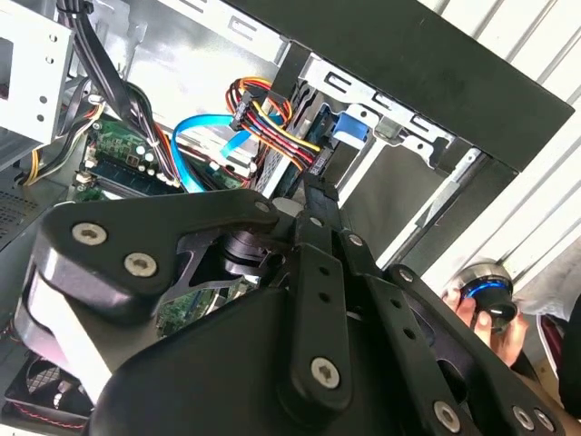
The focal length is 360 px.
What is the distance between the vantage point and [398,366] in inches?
2.92

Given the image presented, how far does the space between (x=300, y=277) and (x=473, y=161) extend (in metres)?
0.141

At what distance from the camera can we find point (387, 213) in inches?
11.01

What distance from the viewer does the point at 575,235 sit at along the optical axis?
0.419 meters

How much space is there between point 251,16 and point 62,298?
0.128 metres

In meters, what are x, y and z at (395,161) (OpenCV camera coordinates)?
(0.089, -0.046, 0.299)

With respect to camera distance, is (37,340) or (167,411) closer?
(167,411)

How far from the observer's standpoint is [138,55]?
0.313m

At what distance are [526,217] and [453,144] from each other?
0.984ft

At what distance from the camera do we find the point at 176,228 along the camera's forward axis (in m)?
0.085

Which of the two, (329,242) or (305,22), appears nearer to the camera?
(329,242)

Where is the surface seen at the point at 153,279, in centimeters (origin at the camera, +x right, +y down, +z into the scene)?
(-2.6, 1.2, 6.9)

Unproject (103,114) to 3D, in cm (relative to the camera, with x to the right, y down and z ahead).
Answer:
(-17.0, -9.4, 33.0)

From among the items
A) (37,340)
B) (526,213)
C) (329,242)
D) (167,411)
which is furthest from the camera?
(526,213)

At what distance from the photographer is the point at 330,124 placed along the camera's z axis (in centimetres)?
18.9

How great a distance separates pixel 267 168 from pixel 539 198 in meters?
0.327

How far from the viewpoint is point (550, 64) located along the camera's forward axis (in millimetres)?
323

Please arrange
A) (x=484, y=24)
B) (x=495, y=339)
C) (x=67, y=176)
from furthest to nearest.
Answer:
1. (x=495, y=339)
2. (x=67, y=176)
3. (x=484, y=24)

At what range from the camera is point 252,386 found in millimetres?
62

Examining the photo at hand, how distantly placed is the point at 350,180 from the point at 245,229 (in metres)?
0.112

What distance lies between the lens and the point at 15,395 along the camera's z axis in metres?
0.324

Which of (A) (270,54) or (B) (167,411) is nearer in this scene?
(B) (167,411)
